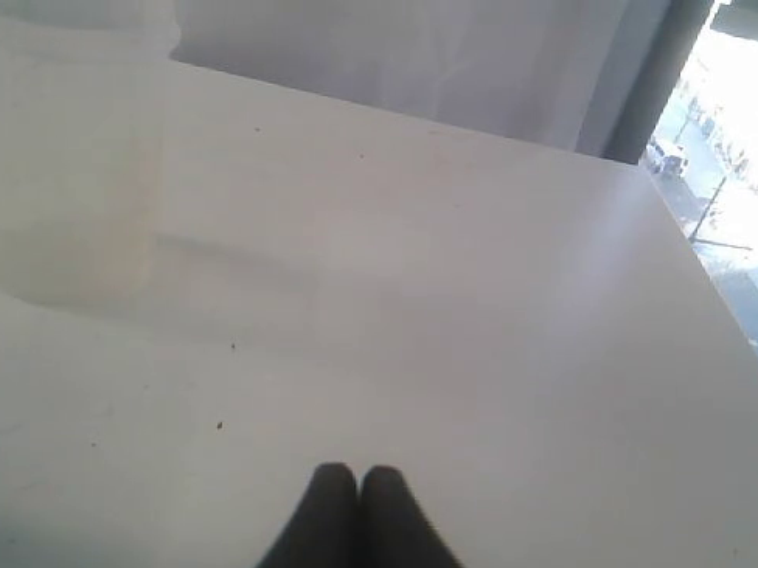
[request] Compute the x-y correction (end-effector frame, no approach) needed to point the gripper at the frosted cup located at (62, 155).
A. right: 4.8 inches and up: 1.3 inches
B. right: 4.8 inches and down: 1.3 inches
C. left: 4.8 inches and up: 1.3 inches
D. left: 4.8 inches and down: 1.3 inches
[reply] C.
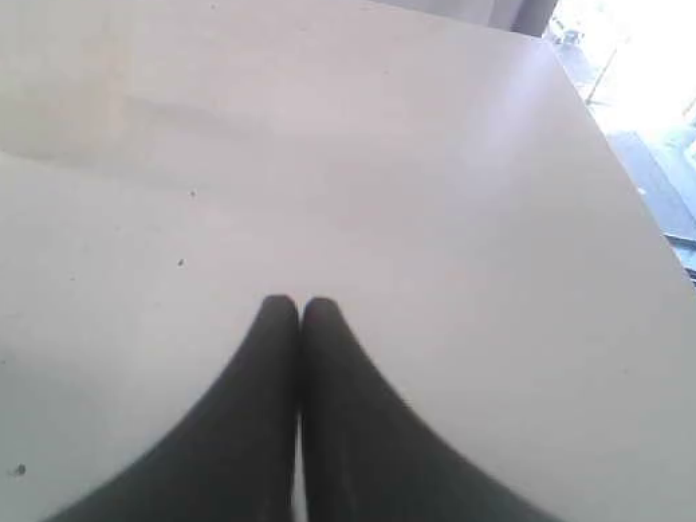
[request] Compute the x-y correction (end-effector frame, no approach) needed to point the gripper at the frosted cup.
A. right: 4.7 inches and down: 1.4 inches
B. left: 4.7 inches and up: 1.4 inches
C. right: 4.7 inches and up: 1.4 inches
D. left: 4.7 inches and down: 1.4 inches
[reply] B.
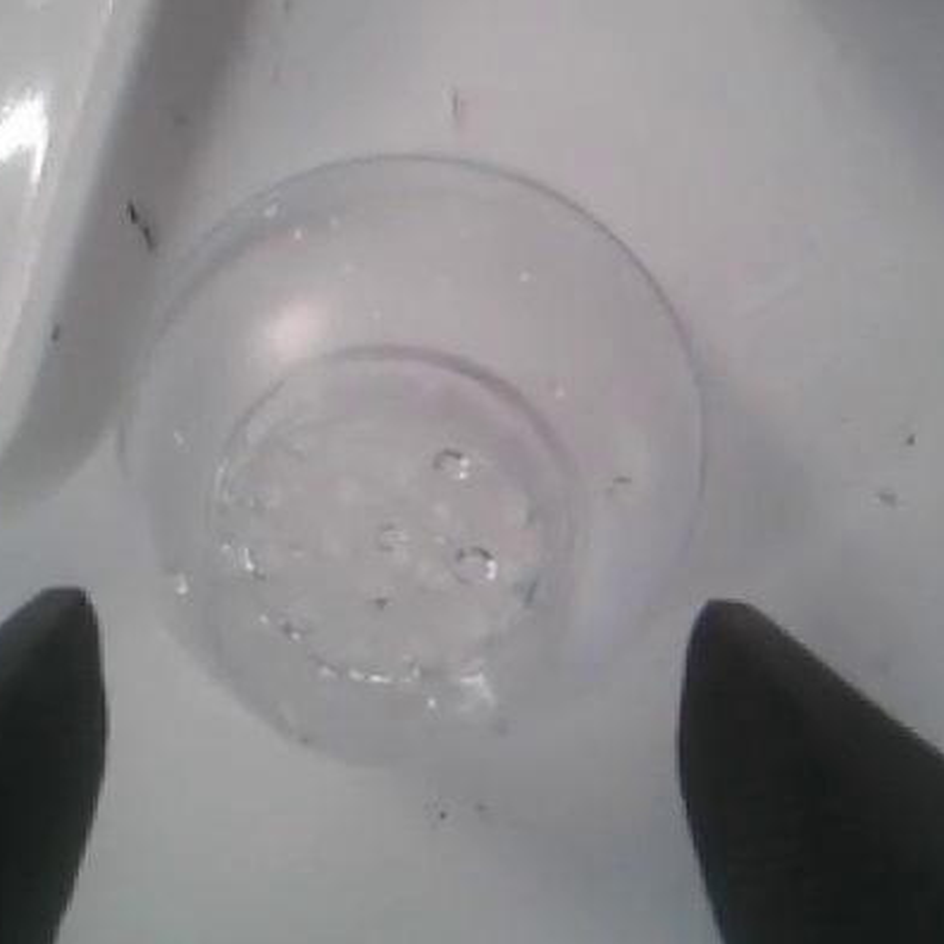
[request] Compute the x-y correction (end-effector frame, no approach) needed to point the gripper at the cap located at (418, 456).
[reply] Right: 0.2 inches and up: 0.1 inches
